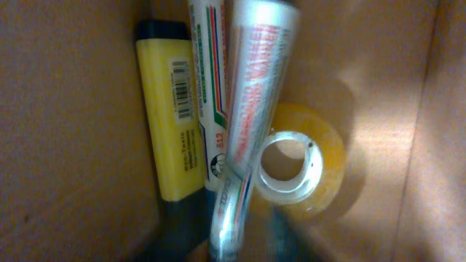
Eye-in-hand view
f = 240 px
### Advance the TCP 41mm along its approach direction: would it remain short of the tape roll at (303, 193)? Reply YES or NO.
NO

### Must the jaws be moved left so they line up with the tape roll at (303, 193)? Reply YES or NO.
NO

